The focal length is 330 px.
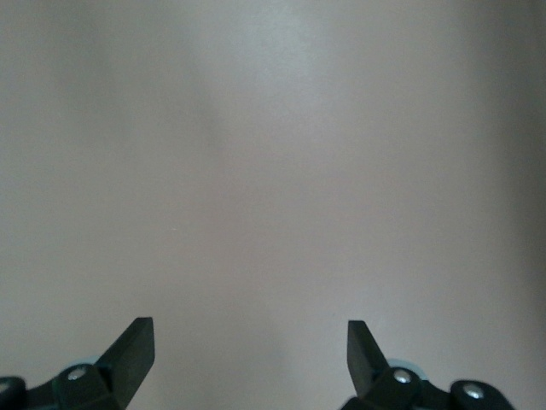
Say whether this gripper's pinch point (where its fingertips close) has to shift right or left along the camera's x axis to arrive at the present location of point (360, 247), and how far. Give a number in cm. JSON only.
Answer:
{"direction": "right", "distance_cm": 11.6}

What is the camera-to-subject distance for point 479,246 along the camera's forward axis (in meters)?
0.41

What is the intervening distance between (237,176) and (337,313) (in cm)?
20.8

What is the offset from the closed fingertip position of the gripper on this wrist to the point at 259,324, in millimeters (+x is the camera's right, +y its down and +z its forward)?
(-8, 86, 243)

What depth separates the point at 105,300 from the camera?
1.317 feet

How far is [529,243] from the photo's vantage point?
41.0 cm

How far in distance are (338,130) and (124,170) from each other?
263 mm

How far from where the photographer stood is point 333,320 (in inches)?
16.09

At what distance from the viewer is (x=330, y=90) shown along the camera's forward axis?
39.7 cm

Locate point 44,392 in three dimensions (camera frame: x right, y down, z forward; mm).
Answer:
(-72, 59, 103)

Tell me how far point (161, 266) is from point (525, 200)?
45.8cm

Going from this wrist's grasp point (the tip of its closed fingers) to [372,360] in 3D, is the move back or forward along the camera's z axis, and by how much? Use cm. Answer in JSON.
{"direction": "back", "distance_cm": 4.9}

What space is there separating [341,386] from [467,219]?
261 millimetres

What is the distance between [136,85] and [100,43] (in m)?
0.07

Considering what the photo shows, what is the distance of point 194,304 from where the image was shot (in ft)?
1.33

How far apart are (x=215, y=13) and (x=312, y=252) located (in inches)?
12.20

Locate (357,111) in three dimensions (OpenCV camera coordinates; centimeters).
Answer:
(9.9, -11.5, 39.9)

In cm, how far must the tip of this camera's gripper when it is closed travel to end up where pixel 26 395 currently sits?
9.1

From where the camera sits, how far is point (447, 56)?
39.9 cm

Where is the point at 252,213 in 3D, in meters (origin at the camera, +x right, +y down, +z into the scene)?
(-0.027, 0.009, 0.401)

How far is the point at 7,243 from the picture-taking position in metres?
0.40

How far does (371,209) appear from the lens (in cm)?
40.4
